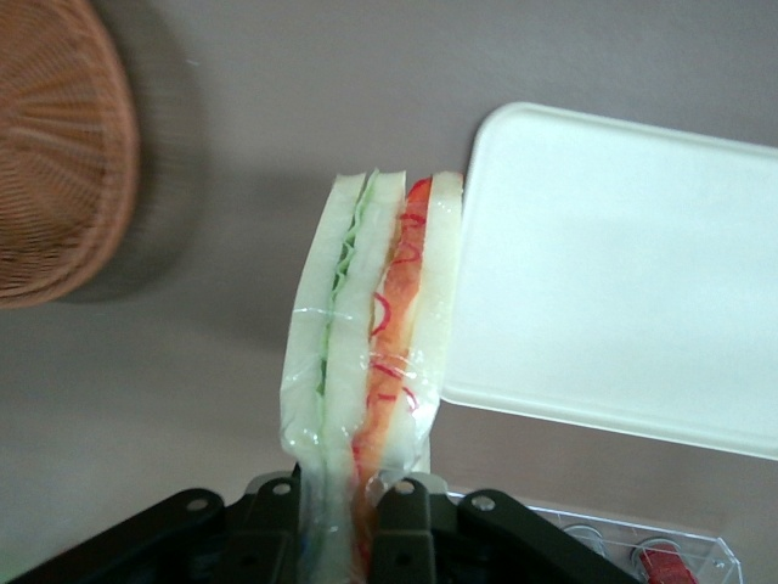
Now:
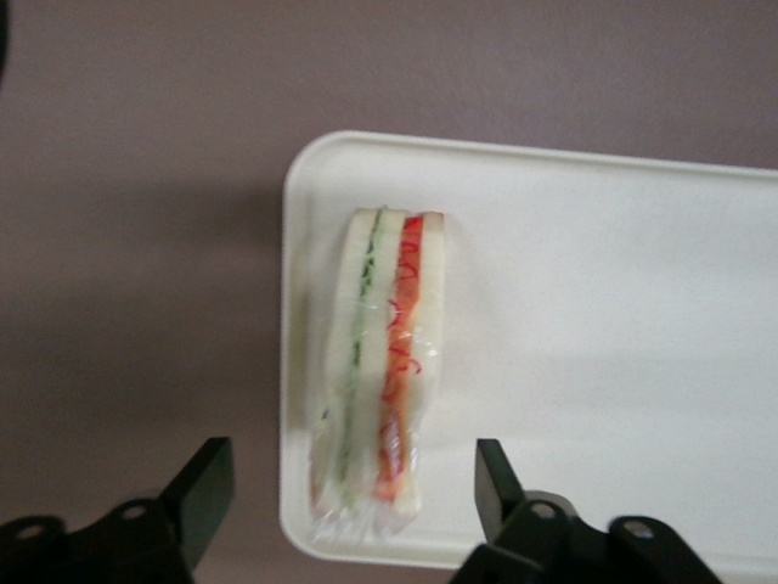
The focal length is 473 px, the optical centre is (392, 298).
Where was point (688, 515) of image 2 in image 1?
[707, 398]
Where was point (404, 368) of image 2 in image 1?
moved
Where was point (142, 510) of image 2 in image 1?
on the gripper
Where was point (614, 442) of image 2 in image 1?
[665, 339]
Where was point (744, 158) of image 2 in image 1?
out of view
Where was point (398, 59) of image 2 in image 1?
[567, 60]
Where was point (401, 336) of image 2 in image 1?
moved
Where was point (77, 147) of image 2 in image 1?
[341, 98]
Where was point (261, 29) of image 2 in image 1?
[481, 32]
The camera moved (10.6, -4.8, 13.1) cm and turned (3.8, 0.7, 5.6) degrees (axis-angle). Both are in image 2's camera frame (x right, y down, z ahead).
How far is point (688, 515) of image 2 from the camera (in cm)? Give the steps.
In image 1: (707, 398)
Lens distortion: small
Without the rotation = (707, 398) rotated by (-3.8, -0.7, -5.6) degrees = (713, 399)
Parallax in y = 399 - 515 = -116 px
Pixels from centre = 399 - 298 = 101 px
Depth = (focal length * move down - pixels from centre * move ahead) / parallax = (473 * (-4.8) - 101 * 13.1) / (-116) = (-2270.4 - 1323.1) / (-116) = -3593.5 / (-116) = 31.0 cm
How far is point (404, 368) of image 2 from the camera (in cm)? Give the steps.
In image 1: it moved, so can't triangulate
Depth by eye: about 19.3 cm
